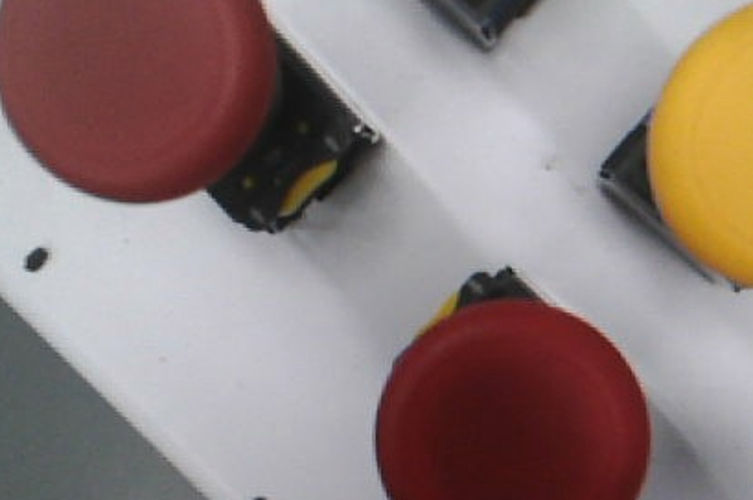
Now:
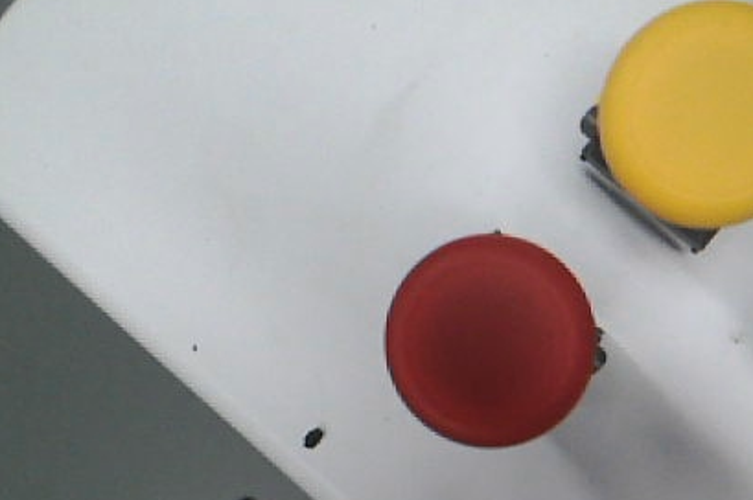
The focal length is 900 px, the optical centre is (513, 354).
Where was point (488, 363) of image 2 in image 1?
[124, 84]
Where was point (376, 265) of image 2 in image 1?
hidden
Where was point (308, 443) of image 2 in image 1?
[30, 266]
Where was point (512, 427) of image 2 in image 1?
[156, 174]
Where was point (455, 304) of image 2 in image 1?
[82, 0]
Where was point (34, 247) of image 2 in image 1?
out of view
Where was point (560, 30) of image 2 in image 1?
out of view
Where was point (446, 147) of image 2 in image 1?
out of view
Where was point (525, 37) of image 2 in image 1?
out of view
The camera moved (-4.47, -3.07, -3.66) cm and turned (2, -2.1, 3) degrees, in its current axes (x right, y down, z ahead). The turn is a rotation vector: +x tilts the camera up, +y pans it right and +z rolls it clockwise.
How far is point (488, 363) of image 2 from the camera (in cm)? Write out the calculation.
Same point in image 1: (124, 84)
Lens distortion: small
Without the rotation = (124, 84) rotated by (-2, 2.1, -3) degrees = (154, 141)
Disparity in x = 154 - 488 = -334 px
Pixels from centre = 154 - 513 = -359 px
Depth = (focal length * move right - pixels from centre * move ahead) / disparity = (900 * (-4.47) - (-359) * (-3.66)) / (-334) = (-4023 - 1313.94) / (-334) = -5336.94 / (-334) = 16.0 cm
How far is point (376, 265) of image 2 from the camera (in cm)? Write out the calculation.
Same point in image 1: hidden, so can't triangulate
Estimated depth ~ 23.7 cm
